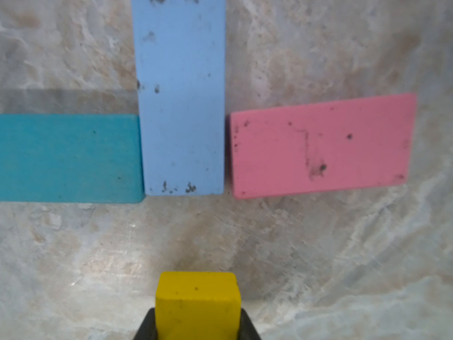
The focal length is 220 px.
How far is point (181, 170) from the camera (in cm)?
8.0
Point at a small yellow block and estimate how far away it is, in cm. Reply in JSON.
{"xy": [197, 294], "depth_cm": 7.8}
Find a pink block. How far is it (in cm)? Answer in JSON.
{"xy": [322, 146], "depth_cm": 7.7}
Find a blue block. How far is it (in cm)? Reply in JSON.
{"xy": [181, 98], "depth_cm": 7.5}
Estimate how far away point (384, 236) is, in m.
0.10
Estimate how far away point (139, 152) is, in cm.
7.9
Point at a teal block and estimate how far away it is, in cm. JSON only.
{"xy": [56, 158], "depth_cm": 7.9}
